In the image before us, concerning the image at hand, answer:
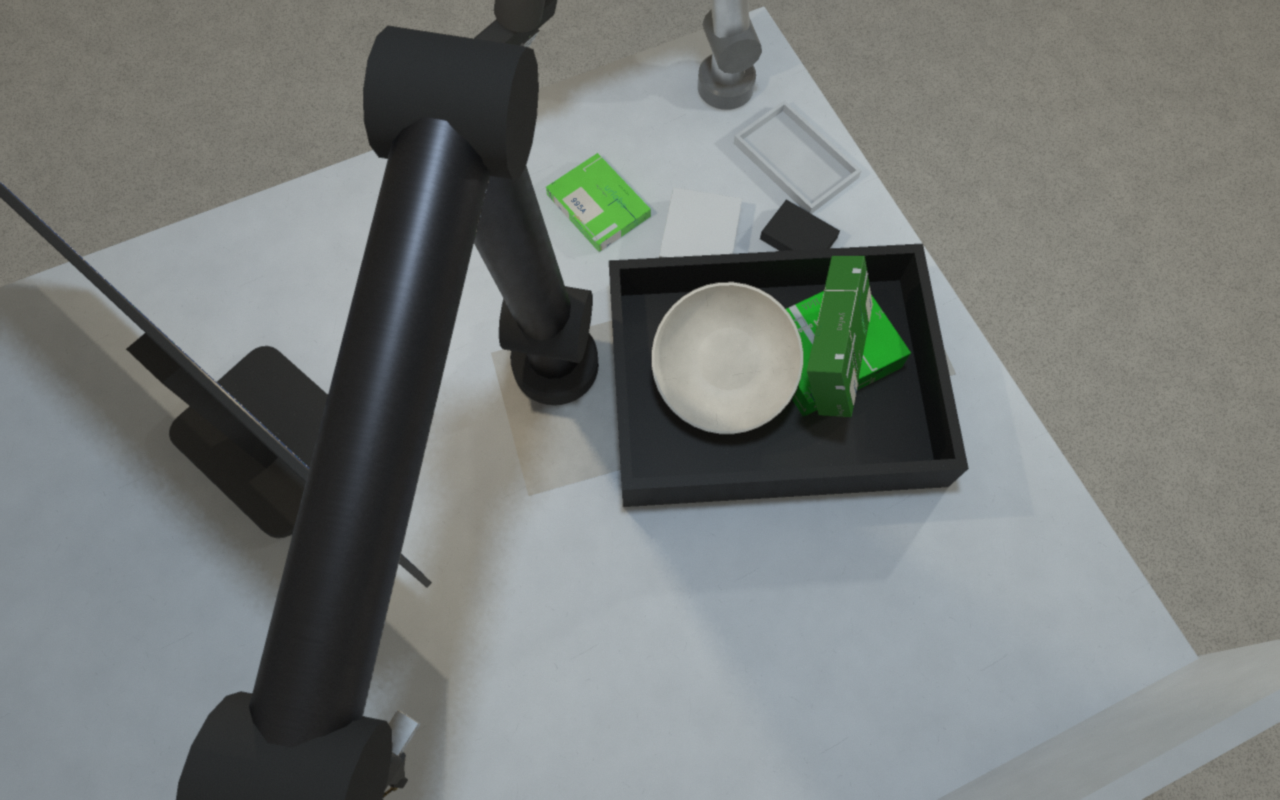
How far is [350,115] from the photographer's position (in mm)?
2345

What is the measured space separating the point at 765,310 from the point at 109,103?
2037 millimetres

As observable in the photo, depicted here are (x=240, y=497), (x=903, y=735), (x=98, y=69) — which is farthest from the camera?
(x=98, y=69)

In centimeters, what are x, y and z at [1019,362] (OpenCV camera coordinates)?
(85.6, -8.5, 209.9)

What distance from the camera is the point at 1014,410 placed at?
117.9cm

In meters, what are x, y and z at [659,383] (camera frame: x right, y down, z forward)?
(0.024, -0.020, 1.132)

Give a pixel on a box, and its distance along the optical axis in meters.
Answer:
(840, 336), 1.037 meters

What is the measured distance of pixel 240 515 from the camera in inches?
44.31

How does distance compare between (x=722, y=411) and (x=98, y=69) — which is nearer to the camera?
(x=722, y=411)

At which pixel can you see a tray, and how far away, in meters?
(797, 157), 1.316 meters

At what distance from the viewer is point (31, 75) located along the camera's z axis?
7.834 ft

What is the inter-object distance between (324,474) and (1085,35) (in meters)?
2.54

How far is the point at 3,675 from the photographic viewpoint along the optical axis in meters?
1.06

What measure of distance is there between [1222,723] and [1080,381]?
4.816 feet

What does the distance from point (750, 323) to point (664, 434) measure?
17.4cm

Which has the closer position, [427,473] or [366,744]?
[366,744]

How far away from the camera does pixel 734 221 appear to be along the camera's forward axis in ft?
4.08

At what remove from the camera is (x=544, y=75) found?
239.3cm

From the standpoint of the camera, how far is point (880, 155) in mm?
2305
